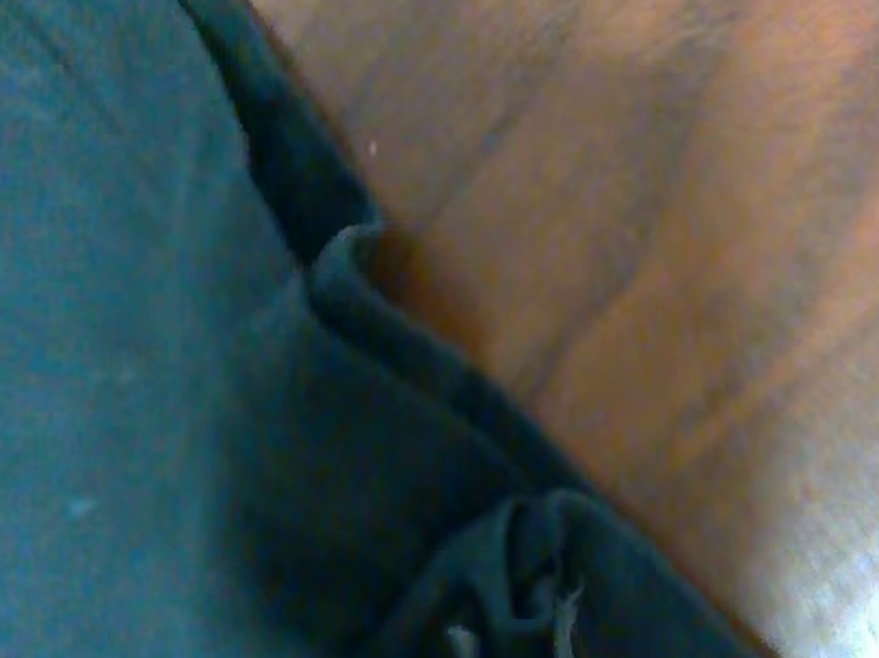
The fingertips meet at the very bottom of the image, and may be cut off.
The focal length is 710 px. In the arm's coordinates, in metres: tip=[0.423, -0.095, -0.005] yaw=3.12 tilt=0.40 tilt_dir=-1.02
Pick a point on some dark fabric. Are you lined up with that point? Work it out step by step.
Dark fabric: pixel (245, 438)
Where the gripper would land: (521, 618)
Error right in the image: about -0.040 m
Error up in the image: about 0.025 m
Image right, in the arm's axes = (cos(yaw), sin(yaw)) = (cos(3.12), sin(3.12)) = (-1.000, 0.022)
Image up, in the arm's axes = (-sin(yaw), cos(yaw)) = (-0.022, -1.000)
Move = error right * image right + error up * image up = -0.040 * (-1.000, 0.022) + 0.025 * (-0.022, -1.000) = (0.039, -0.026) m
Target = tip + move = (0.423, -0.095) + (0.039, -0.026) = (0.462, -0.121) m
Length of the move = sqrt(0.039^2 + (-0.026)^2) = 0.047 m
Lined up (within 0.02 m)? 0.047 >= 0.02, so no
